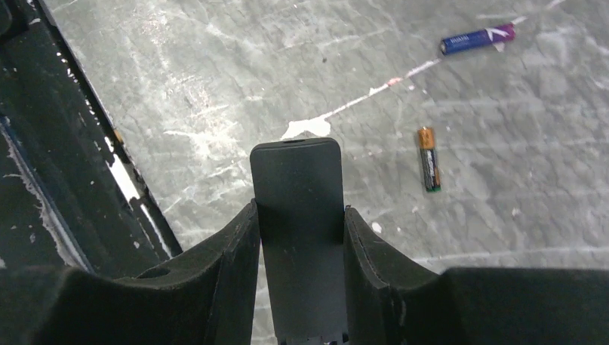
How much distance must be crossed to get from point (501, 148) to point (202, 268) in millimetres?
209

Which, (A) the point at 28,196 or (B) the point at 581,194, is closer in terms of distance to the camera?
(B) the point at 581,194

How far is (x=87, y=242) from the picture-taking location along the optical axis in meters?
0.244

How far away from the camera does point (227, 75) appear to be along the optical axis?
8.68 inches

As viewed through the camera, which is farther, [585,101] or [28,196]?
[28,196]

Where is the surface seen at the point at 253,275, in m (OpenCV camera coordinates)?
(-0.018, 0.036, 0.116)

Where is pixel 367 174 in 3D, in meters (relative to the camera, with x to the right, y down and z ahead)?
(0.043, 0.001, 0.222)

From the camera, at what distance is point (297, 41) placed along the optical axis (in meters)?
0.213

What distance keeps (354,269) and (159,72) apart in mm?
198

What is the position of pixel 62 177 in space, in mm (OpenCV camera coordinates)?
(-174, 4, 239)

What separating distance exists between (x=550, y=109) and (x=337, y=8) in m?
0.153

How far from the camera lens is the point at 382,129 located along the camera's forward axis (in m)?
0.217

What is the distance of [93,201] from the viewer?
24.0 cm

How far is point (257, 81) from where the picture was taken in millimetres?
219

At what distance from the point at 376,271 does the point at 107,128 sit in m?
0.227

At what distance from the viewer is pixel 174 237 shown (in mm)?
241

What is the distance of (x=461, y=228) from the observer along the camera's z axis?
0.222m

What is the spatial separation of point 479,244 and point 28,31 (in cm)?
34.1

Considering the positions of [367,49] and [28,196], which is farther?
[28,196]

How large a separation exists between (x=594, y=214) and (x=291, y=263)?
0.213 m

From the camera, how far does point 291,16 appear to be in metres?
0.212
